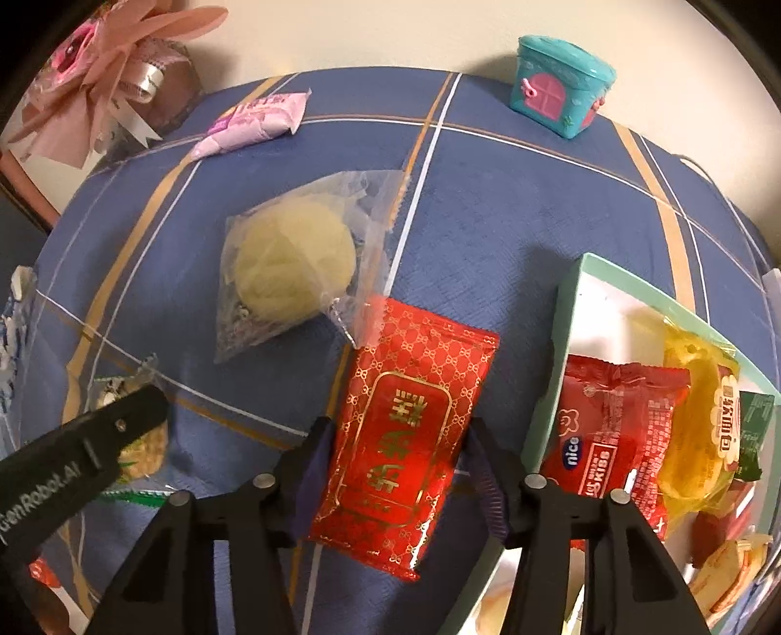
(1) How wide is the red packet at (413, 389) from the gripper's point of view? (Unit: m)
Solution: 0.047
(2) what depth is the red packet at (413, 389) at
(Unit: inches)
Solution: 4.5
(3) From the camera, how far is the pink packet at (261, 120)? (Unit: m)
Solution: 0.165
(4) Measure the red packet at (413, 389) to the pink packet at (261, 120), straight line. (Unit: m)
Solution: 0.222
